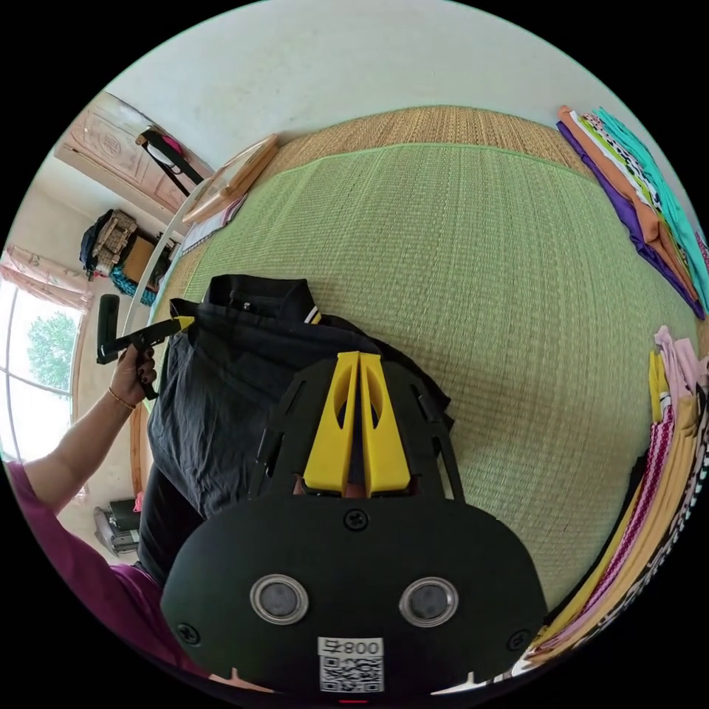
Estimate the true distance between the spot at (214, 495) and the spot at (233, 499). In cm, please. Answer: 4.9
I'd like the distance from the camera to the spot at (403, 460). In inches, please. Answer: 2.6
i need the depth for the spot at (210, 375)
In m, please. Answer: 0.284
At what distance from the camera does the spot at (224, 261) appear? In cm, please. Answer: 36.6
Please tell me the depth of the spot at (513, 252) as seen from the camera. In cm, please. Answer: 16.7
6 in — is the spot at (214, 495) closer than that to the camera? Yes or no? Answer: no
